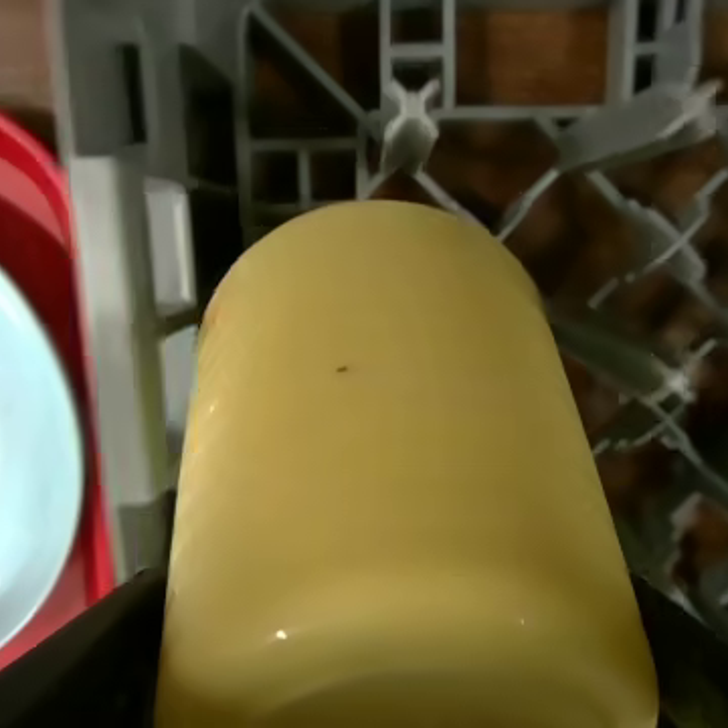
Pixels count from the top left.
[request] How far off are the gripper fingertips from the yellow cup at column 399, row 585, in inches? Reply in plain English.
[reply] The straight-line distance between the gripper tips and the yellow cup at column 399, row 585 is 1.3 in.
